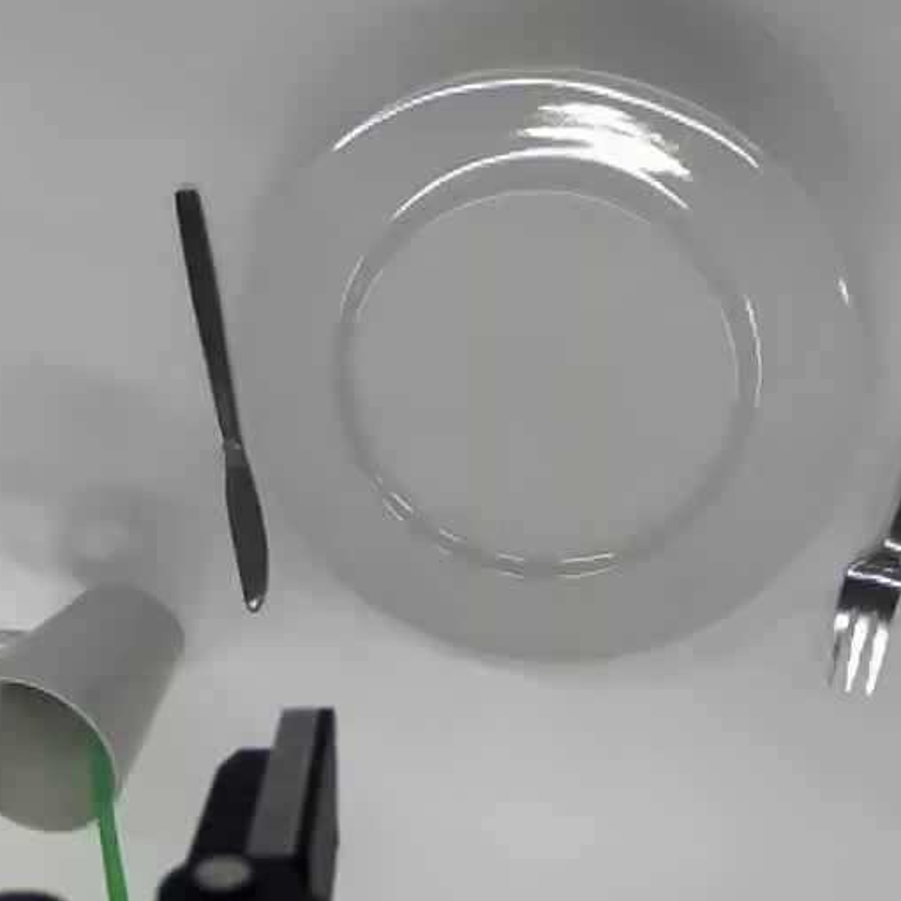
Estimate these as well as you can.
Set the gripper width for the white plate at 552,334: how wide is it?
A) 17.3 in B) 9.9 in C) 5.7 in
B

